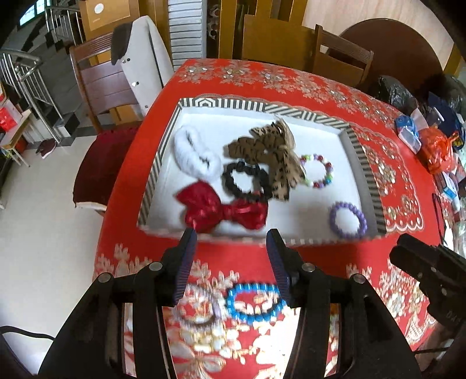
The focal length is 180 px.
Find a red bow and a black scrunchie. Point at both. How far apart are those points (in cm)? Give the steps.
Red bow: at (206, 211), depth: about 19.9 cm
Black scrunchie: at (254, 171), depth: about 24.3 cm
Gap in the image plane: about 7.7 cm
Depth gap = 24.3 - 19.9 = 4.4 cm
Straight-line distance = sqrt(gap in the image plane^2 + depth gap^2) = sqrt(7.7^2 + 4.4^2) = 8.9 cm
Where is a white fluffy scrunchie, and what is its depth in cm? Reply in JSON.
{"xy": [196, 161], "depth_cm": 20.7}
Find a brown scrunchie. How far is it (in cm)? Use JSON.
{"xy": [272, 147], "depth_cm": 24.6}
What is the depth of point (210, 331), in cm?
15.4
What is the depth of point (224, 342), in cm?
14.9
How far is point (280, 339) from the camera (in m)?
0.152
